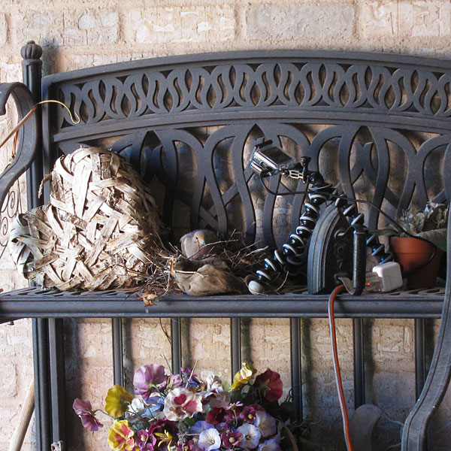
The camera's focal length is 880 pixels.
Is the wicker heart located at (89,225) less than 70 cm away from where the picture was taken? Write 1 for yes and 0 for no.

0

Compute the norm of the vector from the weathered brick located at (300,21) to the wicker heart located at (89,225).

52 cm

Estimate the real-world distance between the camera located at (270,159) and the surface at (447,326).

43 cm

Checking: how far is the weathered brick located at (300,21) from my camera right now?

158 cm

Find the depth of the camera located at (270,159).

148 cm

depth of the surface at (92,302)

143 cm

